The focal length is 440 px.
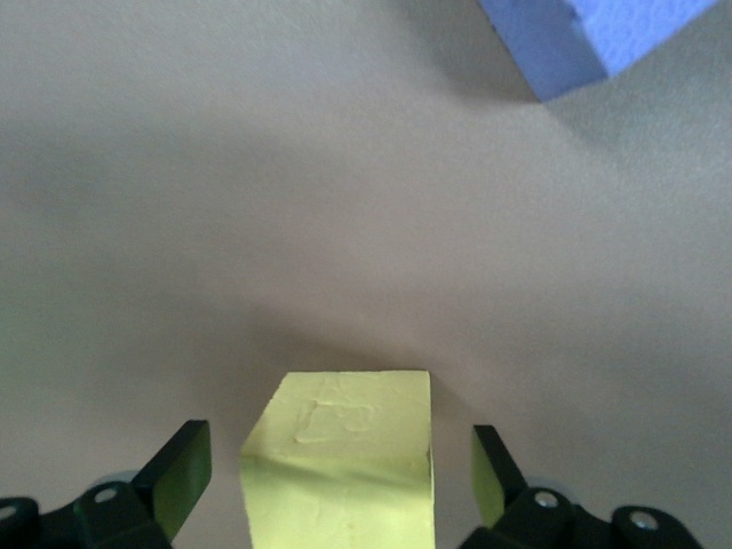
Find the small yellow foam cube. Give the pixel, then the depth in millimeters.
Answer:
[340,464], 130 millimeters

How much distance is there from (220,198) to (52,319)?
0.102m

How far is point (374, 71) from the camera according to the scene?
15.7 cm

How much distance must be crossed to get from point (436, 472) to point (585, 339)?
0.291ft

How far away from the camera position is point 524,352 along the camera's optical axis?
0.181m

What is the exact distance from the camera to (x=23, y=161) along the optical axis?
180 millimetres

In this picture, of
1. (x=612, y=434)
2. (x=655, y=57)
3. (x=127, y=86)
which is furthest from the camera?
(x=612, y=434)

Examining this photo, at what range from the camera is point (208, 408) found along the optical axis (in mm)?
204

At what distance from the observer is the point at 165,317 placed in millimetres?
193

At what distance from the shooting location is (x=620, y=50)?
0.316ft

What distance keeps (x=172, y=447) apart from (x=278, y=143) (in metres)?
0.110

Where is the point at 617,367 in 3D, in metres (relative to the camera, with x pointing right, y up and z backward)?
(0.100, -0.036, -0.179)

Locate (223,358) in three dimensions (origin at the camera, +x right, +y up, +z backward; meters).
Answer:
(-0.065, -0.035, -0.196)

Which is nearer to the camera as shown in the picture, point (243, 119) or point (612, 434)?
point (243, 119)

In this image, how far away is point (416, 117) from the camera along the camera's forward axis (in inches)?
6.28

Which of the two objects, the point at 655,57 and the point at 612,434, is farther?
the point at 612,434

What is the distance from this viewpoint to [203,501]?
0.723 feet
